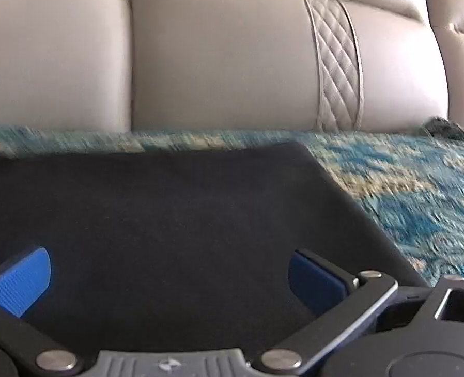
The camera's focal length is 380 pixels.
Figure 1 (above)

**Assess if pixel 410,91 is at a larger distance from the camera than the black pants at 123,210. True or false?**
True

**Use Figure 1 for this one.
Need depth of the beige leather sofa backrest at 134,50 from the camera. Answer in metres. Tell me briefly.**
Maybe 0.54 meters.

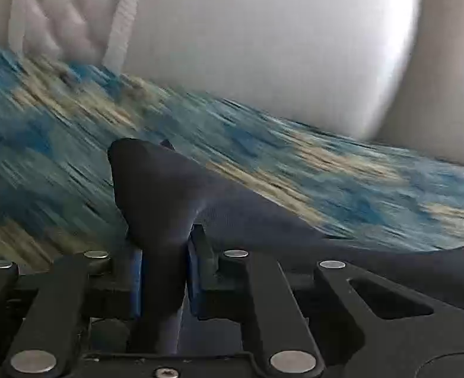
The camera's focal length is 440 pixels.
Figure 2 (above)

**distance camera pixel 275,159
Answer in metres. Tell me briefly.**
About 0.34 meters.

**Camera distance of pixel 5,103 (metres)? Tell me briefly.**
Its depth is about 0.28 meters.

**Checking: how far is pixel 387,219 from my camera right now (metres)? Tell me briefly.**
That's 0.32 meters.

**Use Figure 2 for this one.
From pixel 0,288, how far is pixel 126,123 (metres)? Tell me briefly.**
The distance is about 0.24 meters.

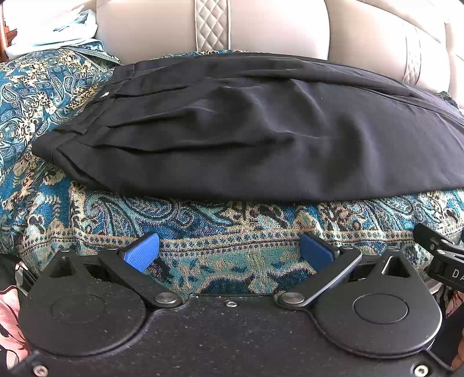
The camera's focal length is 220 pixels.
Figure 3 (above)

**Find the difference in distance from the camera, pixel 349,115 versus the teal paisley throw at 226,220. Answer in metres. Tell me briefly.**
About 0.06 meters.

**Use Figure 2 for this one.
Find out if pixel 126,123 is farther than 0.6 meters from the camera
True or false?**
False

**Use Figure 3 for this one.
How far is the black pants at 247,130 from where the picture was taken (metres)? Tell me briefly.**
Approximately 0.19 meters.

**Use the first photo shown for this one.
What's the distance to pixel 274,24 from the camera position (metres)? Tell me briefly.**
Around 0.57 meters.

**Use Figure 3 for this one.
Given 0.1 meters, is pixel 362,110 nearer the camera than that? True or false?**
False

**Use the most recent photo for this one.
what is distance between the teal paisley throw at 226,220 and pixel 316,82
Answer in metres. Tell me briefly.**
Best guess: 0.25 meters.

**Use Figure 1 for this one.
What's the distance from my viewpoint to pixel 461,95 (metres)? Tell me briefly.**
The depth is 0.74 meters.

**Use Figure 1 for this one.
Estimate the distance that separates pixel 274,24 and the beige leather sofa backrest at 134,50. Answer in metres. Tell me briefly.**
About 0.23 meters apart.

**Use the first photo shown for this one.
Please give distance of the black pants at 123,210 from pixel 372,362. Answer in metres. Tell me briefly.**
Best guess: 0.19 meters.

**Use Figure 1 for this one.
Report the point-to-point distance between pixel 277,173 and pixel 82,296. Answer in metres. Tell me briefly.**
About 0.16 meters.

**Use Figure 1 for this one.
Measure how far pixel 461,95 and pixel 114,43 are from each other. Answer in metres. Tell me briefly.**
roughly 0.73 meters

